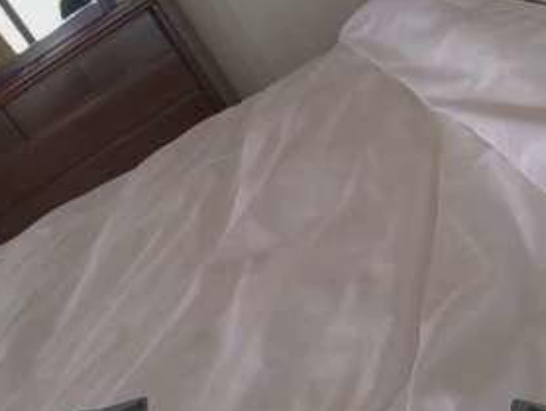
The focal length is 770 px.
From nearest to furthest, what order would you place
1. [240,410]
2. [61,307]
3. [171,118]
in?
[240,410] → [61,307] → [171,118]

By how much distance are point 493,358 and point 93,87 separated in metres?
2.73

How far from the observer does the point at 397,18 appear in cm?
120.4

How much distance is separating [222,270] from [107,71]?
7.604 feet

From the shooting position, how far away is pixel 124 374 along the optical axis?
752mm

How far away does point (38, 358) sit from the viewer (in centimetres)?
94.0

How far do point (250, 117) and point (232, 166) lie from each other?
261mm

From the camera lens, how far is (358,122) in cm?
100.3

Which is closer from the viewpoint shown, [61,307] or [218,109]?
[61,307]

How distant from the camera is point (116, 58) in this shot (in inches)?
117.59

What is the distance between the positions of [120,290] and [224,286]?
9.42 inches

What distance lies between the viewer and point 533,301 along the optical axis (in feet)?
1.69

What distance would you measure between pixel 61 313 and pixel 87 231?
33.1cm

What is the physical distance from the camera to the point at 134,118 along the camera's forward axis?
305.8cm

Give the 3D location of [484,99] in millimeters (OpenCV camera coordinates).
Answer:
(212, -106, 770)

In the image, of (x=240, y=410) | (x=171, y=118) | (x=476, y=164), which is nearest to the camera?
(x=240, y=410)

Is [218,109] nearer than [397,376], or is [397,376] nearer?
[397,376]

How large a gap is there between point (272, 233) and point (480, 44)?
29.6 cm

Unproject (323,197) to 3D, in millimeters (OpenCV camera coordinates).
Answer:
(56, -8, 851)

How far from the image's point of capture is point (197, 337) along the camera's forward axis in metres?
0.73

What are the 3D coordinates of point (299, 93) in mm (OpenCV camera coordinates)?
(46, -188, 1308)

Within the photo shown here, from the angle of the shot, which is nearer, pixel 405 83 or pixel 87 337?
pixel 87 337

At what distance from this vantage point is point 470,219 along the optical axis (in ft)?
2.15
